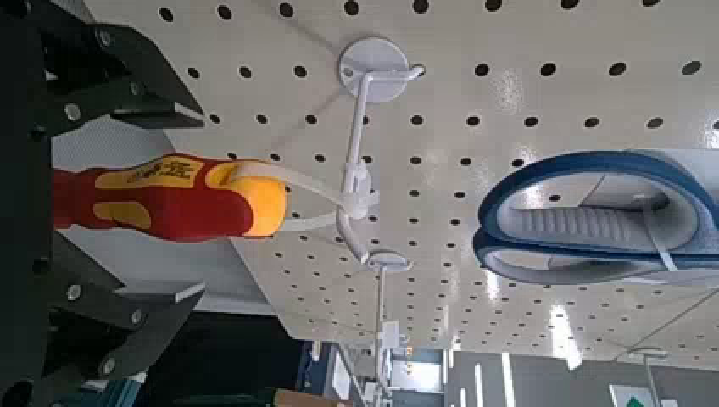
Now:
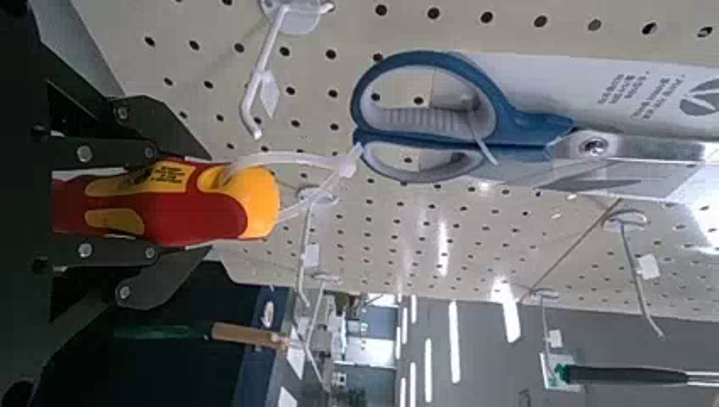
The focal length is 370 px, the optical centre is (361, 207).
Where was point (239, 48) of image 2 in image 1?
[311, 119]
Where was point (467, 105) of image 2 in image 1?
[643, 205]
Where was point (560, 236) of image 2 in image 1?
[677, 296]
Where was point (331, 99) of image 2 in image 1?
[413, 165]
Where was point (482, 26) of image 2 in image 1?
[609, 79]
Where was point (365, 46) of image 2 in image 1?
[458, 110]
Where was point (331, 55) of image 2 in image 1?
[417, 121]
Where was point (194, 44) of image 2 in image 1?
[261, 118]
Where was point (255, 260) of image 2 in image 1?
[316, 319]
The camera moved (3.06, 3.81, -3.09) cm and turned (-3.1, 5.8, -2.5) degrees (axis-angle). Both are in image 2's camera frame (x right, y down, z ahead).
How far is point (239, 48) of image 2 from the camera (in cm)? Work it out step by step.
Match in image 1: (311, 119)
Lens distortion: small
Corrected for the turn = (311, 119) rotated by (3.1, -5.8, 2.5) degrees = (276, 93)
Parallax in y = 93 - 48 = 45 px
Pixels from centre = 93 - 207 = -114 px
Depth = (focal length * move down - pixels from centre * move ahead) / parallax = (370 * 3.81 - (-114) * (-3.09)) / 45 = (1409.7 - 352.26) / 45 = 1057.44 / 45 = 23.5 cm
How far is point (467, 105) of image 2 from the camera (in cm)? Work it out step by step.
Match in image 1: (643, 205)
Lens distortion: small
Corrected for the turn = (643, 205) rotated by (3.1, -5.8, 2.5) degrees = (588, 196)
Parallax in x = 588 - 467 = 121 px
Pixels from centre = 588 - 361 = 227 px
Depth = (focal length * move right - pixels from centre * move ahead) / parallax = (370 * 3.06 - 227 * (-3.09)) / 121 = (1132.2 - (-701.43)) / 121 = 1833.63 / 121 = 15.2 cm
